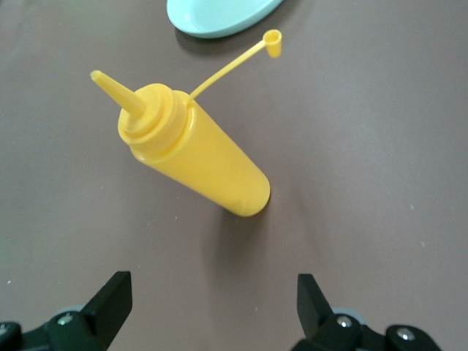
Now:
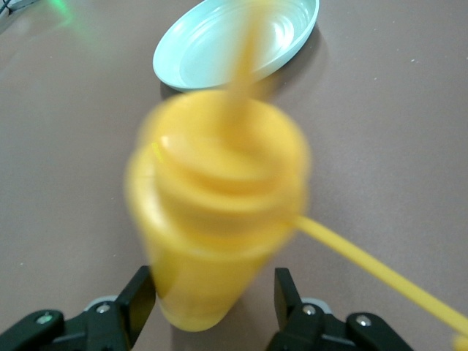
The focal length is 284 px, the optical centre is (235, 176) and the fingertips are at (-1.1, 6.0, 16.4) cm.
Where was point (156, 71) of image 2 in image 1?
[171, 18]
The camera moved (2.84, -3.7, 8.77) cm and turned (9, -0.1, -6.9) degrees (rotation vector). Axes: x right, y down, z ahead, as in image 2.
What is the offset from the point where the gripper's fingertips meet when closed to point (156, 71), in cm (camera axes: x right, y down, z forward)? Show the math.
In image 1: (171, 18)
Lens distortion: small
Without the rotation = (171, 18) rotated by (-9, 0.1, 6.9) degrees = (192, 66)
Parallax in x = 192 - 156 = 36 px
Pixels from centre = 192 - 235 = -43 px
Depth = (focal length × move right - pixels from centre × move ahead) / parallax = (284 × 2.84 - (-43) × 8.77) / 36 = (806.56 - (-377.11)) / 36 = 1183.67 / 36 = 32.9 cm
Right of the camera ≈ -9.2 cm
Down from the camera ≈ -12.3 cm
From the fingertips = (right, down, depth) - fingertips = (-9.2, -12.3, 32.9) - (-1.1, 6.0, 16.4) = (-8.1, -18.3, 16.5) cm
If I closed now, would that point be between the fingertips? no
